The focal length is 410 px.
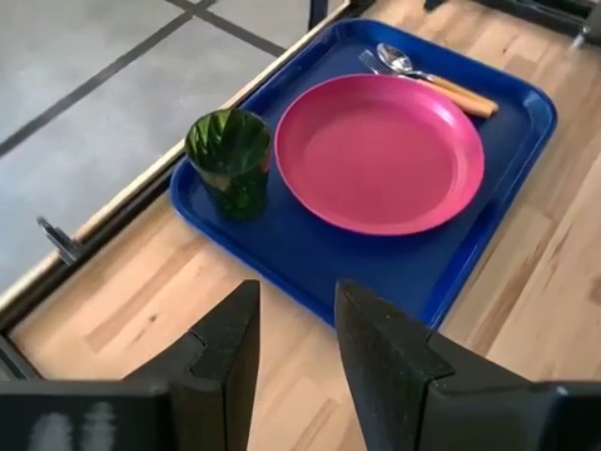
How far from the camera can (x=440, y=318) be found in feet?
1.39

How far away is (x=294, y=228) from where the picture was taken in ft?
1.62

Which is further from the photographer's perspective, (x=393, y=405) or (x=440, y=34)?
(x=440, y=34)

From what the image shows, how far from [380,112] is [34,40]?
2.22 meters

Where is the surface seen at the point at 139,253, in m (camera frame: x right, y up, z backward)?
(-0.193, -0.034, -0.470)

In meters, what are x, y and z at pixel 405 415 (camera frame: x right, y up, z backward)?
(0.017, -0.032, -0.068)

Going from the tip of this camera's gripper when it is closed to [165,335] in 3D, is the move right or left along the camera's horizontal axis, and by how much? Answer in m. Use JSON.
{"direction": "left", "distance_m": 0.146}

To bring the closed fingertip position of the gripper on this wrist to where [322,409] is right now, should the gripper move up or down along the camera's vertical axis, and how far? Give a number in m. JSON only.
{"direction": "down", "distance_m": 0.159}

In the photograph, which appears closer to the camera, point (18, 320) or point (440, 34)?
point (18, 320)

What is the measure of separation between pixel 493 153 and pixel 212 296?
41.0cm

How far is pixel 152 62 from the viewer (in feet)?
6.29

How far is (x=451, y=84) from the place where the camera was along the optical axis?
600mm

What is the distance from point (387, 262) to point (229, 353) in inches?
16.72

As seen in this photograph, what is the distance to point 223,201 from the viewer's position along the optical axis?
0.45 meters

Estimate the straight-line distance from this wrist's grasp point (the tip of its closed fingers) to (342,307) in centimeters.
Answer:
1.3

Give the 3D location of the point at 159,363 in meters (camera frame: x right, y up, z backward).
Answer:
(-0.022, -0.022, -0.061)

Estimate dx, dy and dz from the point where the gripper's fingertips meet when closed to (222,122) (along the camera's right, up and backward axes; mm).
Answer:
(-87, 134, -331)

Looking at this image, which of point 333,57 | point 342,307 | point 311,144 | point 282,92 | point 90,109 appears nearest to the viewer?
point 342,307

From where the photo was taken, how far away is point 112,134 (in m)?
1.68

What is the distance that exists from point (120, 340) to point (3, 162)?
5.361ft

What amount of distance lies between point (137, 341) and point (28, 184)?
4.863 feet

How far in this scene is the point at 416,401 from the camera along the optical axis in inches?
2.56

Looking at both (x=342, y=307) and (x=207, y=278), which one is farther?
(x=207, y=278)

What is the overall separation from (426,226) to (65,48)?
221.1 centimetres

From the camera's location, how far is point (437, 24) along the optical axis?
0.69m

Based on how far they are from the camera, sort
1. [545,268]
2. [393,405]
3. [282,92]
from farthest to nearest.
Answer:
[282,92]
[545,268]
[393,405]

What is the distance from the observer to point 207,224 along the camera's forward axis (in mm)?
479
